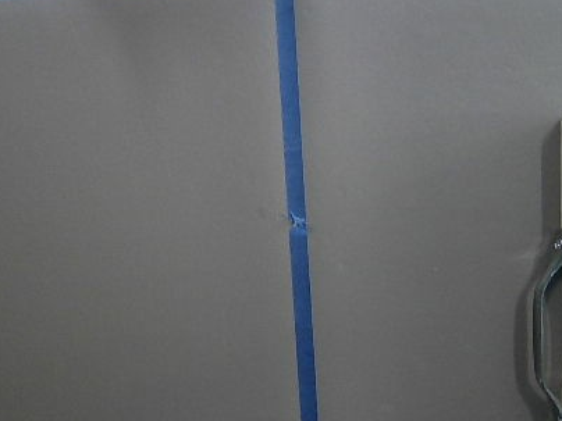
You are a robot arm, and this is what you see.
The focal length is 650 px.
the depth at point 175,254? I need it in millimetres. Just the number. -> 344
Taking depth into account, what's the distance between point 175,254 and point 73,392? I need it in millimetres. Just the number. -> 94
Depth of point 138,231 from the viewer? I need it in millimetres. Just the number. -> 339
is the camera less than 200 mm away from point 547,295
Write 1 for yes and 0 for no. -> 0
